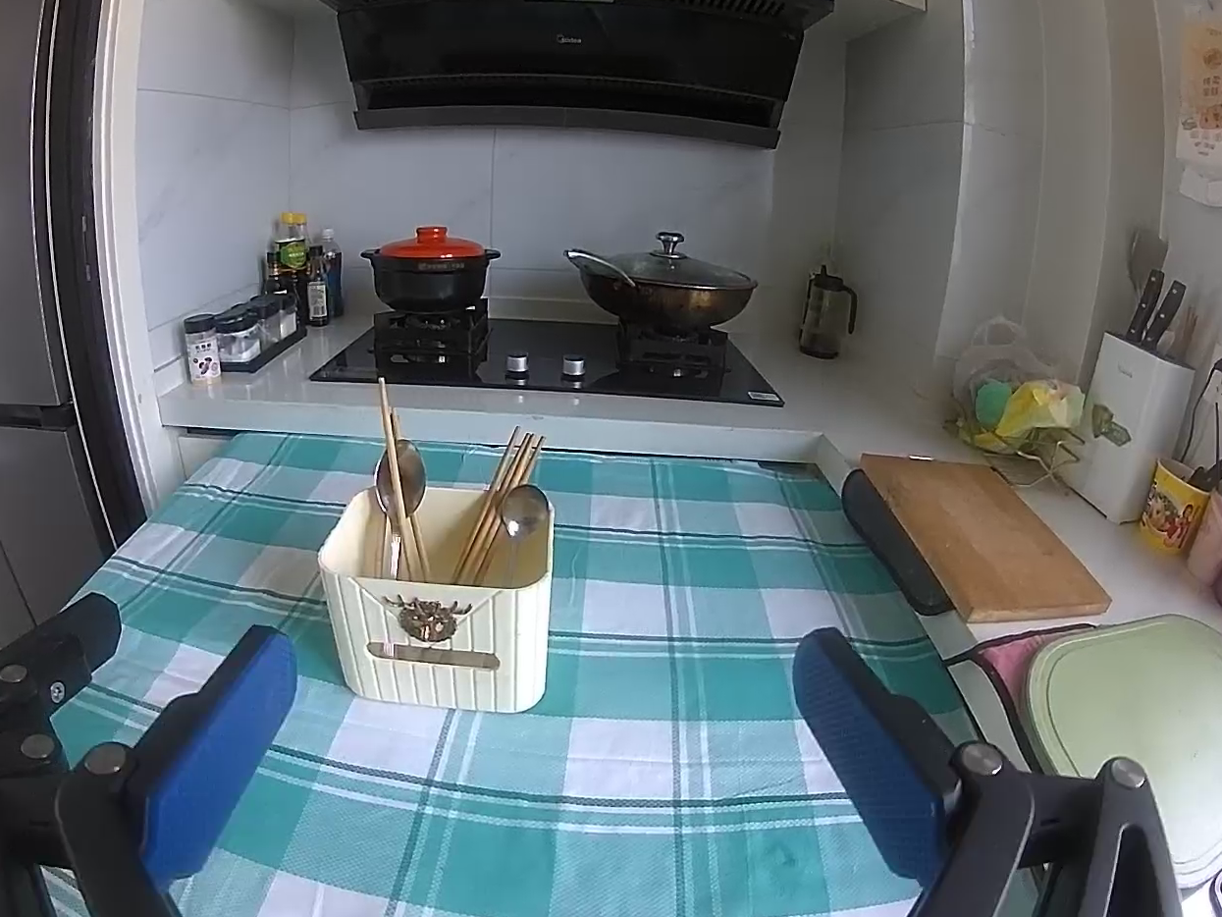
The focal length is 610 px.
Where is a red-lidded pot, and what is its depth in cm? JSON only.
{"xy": [436, 269], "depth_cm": 97.8}
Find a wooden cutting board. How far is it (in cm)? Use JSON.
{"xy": [1003, 566], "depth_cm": 46.2}
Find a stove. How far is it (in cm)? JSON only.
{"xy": [457, 350], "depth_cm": 102.6}
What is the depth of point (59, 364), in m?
0.761
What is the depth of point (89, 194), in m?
0.635
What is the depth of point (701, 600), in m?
0.560
